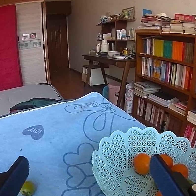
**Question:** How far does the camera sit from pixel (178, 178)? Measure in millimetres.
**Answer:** 74 mm

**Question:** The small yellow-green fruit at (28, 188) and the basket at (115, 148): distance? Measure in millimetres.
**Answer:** 175 mm

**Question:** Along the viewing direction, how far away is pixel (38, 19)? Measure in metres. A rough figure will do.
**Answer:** 2.84 m

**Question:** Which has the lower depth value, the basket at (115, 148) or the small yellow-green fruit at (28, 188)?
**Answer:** The small yellow-green fruit

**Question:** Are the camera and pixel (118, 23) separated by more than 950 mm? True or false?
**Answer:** True

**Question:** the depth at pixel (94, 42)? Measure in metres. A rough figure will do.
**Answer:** 3.33 m

